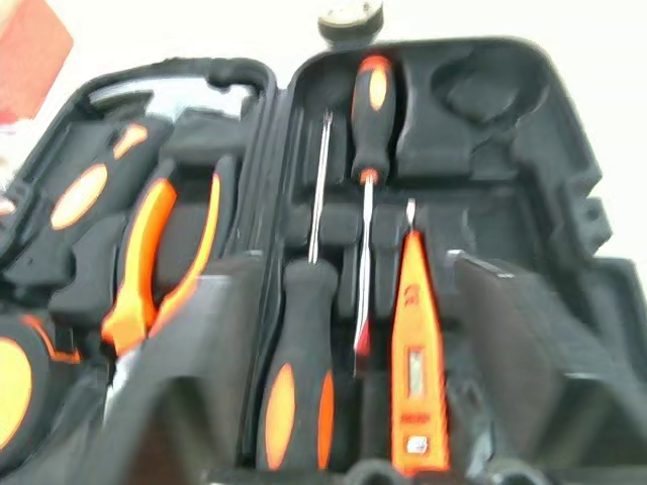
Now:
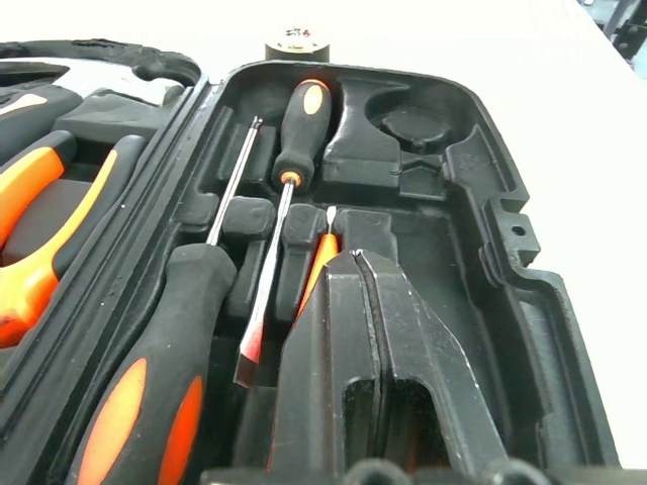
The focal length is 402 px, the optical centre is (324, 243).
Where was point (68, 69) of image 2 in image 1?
[152, 92]
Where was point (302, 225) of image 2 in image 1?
[387, 230]
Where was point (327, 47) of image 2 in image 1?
[380, 9]
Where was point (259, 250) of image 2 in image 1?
[353, 255]
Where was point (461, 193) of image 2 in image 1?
[533, 173]
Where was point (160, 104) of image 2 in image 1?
[239, 117]
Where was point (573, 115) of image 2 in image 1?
out of view
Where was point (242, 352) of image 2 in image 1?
[356, 349]
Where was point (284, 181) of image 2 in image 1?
[364, 181]
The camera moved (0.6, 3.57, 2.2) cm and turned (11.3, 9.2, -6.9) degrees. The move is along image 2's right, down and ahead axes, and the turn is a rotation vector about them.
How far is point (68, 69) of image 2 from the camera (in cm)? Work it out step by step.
Same point in image 1: (152, 92)
Lens distortion: small
With the camera's turn undone = (152, 92) rotated by (-11.3, -9.2, 6.9) degrees = (98, 145)
Parallax in y = 145 - 69 = 76 px
Pixels from centre = 145 - 243 = -98 px
Depth = (focal length · move down - pixels from centre · move ahead) / parallax = (402 · 3.57 - (-98) · 2.2) / 76 = (1435.14 - (-215.6)) / 76 = 1650.74 / 76 = 21.7 cm
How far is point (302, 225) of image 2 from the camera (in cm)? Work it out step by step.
Same point in image 1: (387, 230)
Lens distortion: small
With the camera's turn undone = (387, 230) rotated by (-11.3, -9.2, 6.9) degrees = (319, 313)
Parallax in y = 313 - 225 = 88 px
Pixels from centre = 313 - 243 = 70 px
Depth = (focal length · move down - pixels from centre · move ahead) / parallax = (402 · 3.57 - 70 · 2.2) / 88 = (1435.14 - 154) / 88 = 1281.14 / 88 = 14.6 cm
